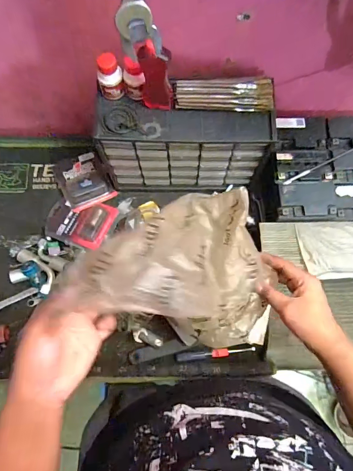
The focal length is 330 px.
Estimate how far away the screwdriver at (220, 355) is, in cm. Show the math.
Edges: (175, 358), (255, 351)
Real size parallel to the image plane ≈ 15.7 cm
Size in the image = √((255 − 175)² + (358 − 351)²) = 80 px
Depth = focal length × real size ÷ size in the image = 330 × 15.7 ÷ 80 = 64.8 cm
